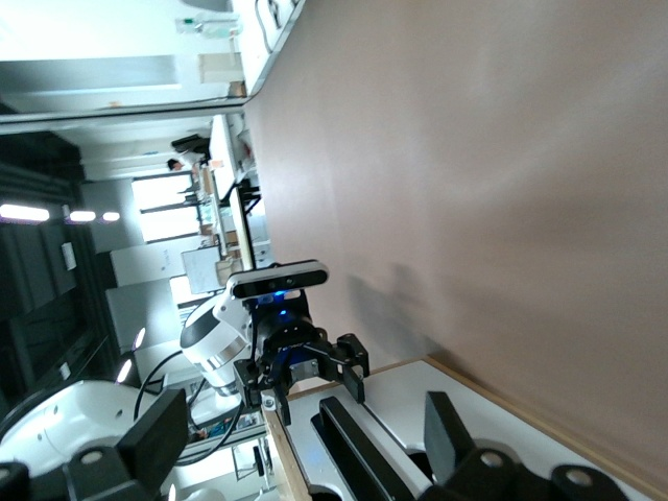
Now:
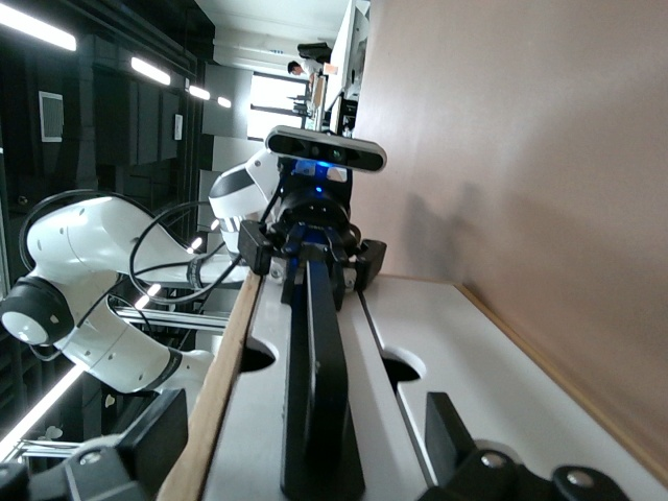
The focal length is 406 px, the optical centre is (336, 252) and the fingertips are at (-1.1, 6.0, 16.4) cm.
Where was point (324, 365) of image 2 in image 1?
[397, 497]
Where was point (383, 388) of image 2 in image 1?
[423, 482]
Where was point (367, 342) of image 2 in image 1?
[390, 445]
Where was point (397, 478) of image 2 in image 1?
out of view
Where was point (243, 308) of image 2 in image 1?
[288, 460]
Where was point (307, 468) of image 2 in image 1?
out of view
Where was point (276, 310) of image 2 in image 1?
[311, 449]
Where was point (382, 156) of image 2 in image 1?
[325, 270]
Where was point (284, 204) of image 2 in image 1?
[260, 335]
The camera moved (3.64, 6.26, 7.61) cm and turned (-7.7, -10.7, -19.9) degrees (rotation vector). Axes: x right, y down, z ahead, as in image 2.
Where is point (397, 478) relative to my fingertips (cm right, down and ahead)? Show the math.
Same point in image 1: out of view, so can't triangulate
Depth by eye ≈ 15.0 cm
Right of the camera ≈ 2.3 cm
Down from the camera ≈ 8.5 cm
From the fingertips = (right, down, depth) − fingertips = (2.3, 8.5, 15.0) − (-1.1, 6.0, 16.4) = (3.4, 2.5, -1.4) cm
Between the fingers? no
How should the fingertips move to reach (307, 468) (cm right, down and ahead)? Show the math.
Same point in image 1: out of view, so can't triangulate
Depth by eye ≈ 14.4 cm
Right of the camera = (x − centre x) × depth / focal length = (307 − 336) × 14.4 / 406 = -1.0 cm
Down from the camera = (y − centre y) × depth / focal length = (468 − 252) × 14.4 / 406 = 7.7 cm
From the fingertips = (right, down, depth) − fingertips = (-1.0, 7.7, 14.4) − (-1.1, 6.0, 16.4) = (0.1, 1.7, -2.0) cm
Between the fingers? maybe
